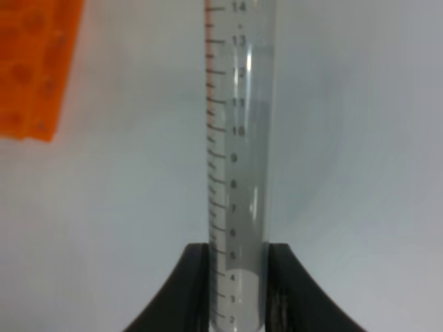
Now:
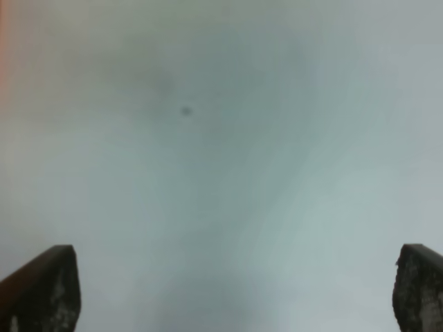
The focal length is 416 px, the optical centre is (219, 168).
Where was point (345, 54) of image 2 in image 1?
[427, 140]
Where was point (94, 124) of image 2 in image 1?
[162, 171]
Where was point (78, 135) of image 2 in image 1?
[145, 180]
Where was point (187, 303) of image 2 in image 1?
out of view
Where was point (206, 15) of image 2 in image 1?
[291, 82]
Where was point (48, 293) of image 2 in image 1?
on the gripper
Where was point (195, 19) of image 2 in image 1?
[279, 84]
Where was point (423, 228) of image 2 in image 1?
out of view
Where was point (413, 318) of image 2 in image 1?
on the gripper
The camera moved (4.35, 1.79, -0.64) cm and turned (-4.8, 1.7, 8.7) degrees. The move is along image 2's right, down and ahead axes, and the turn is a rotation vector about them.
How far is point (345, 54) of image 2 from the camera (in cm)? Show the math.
Match in image 1: (427, 140)
Lens distortion: small
Corrected for the turn = (427, 140) rotated by (4.8, -1.7, -8.7) degrees = (405, 75)
Parallax in x = 405 − 345 = 60 px
Pixels from centre = 405 − 219 = 186 px
Depth = (focal length × move right − pixels from centre × move ahead) / parallax = (416 × 4.35 − 186 × (-0.64)) / 60 = (1809.6 − (-119.04)) / 60 = 1928.64 / 60 = 32.1 cm
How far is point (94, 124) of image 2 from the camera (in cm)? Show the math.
Match in image 1: (162, 171)
Lens distortion: small
Corrected for the turn = (162, 171) rotated by (4.8, -1.7, -8.7) degrees = (148, 146)
Parallax in x = 148 − 94 = 54 px
Pixels from centre = 148 − 219 = -71 px
Depth = (focal length × move right − pixels from centre × move ahead) / parallax = (416 × 4.35 − (-71) × (-0.64)) / 54 = (1809.6 − 45.44) / 54 = 1764.16 / 54 = 32.7 cm
